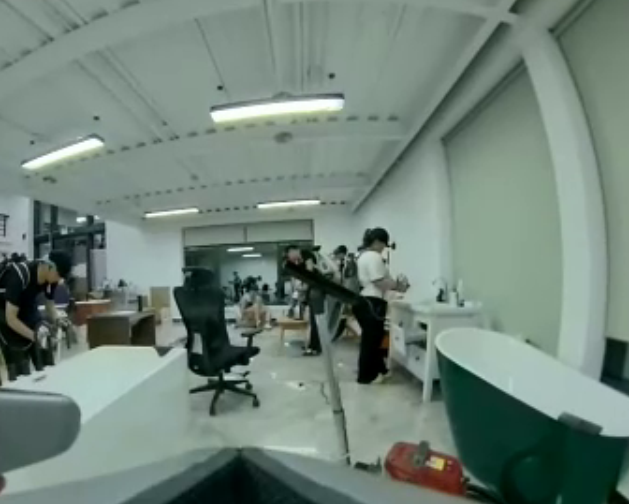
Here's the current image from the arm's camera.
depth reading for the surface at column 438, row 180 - 3.20 metres
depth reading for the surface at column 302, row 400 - 2.19 metres
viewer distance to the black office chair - 1.91 metres
